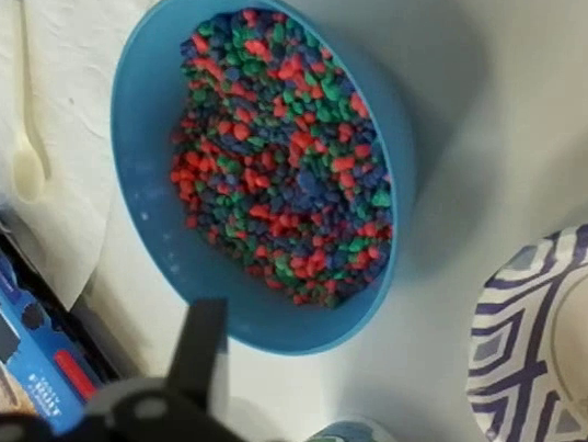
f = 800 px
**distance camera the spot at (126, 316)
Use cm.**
59 centimetres.

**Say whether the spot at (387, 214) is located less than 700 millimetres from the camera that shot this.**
Yep.

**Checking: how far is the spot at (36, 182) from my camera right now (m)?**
0.59 metres.

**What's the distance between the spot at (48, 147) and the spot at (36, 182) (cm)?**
3 centimetres.

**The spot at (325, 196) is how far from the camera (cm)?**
38 centimetres.

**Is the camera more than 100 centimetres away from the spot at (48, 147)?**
Nope.

